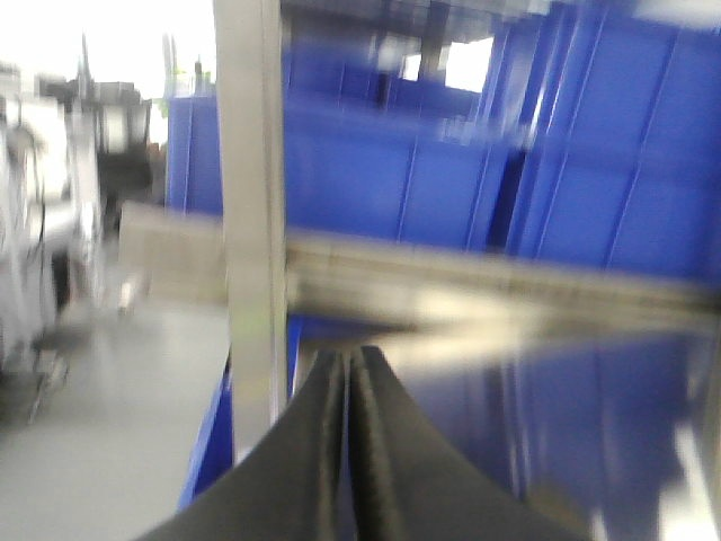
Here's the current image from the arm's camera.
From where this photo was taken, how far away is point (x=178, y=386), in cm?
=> The depth is 216.5 cm.
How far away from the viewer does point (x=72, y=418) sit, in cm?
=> Roughly 194.3 cm.
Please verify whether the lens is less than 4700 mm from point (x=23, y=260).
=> yes
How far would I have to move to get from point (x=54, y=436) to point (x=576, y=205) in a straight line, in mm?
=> Looks like 1806 mm.
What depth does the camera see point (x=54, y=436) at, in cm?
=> The depth is 183.4 cm.
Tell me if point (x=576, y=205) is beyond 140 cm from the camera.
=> no
